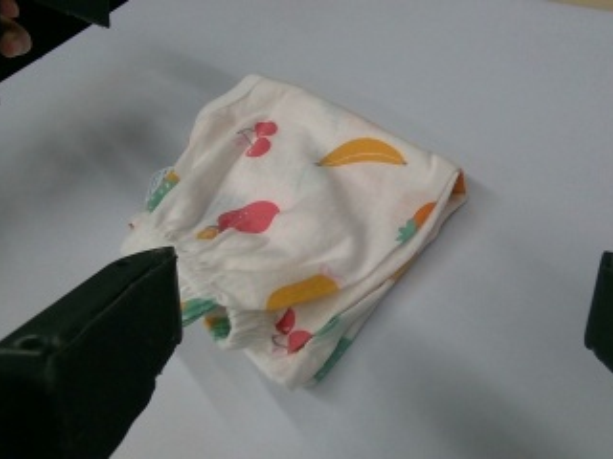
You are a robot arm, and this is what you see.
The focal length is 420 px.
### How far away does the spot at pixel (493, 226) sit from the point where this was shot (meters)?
0.18 metres.

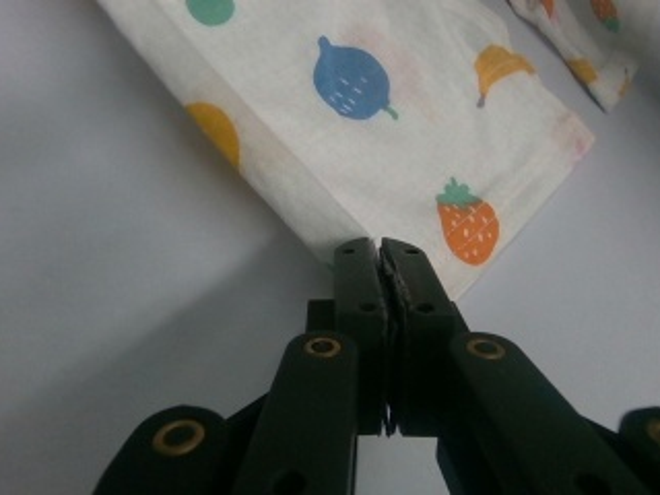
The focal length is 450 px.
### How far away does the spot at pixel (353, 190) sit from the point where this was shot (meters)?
0.13 metres.

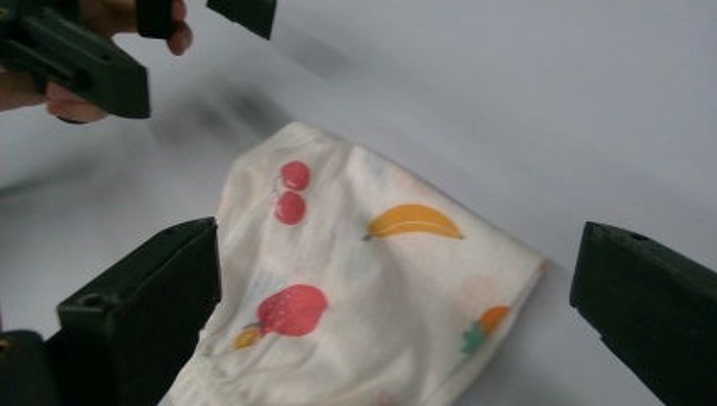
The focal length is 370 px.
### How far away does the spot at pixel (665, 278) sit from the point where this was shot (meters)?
0.07 metres.

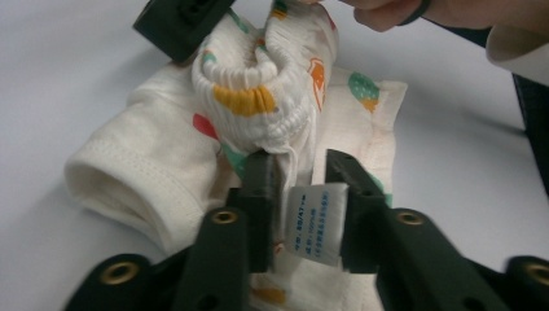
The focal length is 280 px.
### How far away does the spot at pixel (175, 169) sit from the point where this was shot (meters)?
0.09 metres.

